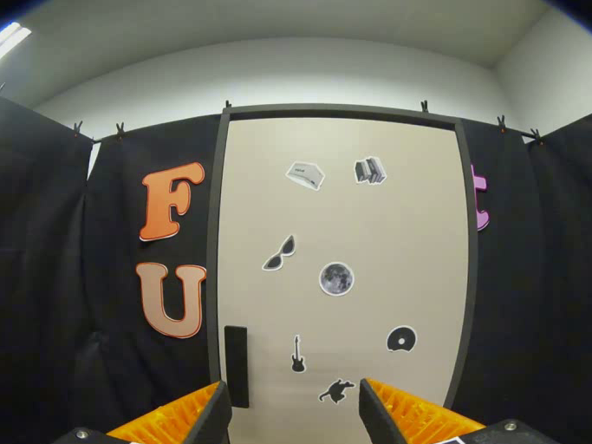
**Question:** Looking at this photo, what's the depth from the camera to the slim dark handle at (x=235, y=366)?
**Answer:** 12.2 in

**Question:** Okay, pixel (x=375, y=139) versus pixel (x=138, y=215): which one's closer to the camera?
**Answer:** Pixel (x=375, y=139)

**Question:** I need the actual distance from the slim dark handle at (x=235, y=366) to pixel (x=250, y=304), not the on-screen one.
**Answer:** 3.8 in

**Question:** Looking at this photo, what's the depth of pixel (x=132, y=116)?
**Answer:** 51.5 in

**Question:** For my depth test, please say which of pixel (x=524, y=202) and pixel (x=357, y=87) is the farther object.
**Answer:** Pixel (x=357, y=87)

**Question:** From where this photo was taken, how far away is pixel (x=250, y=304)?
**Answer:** 13.1 in

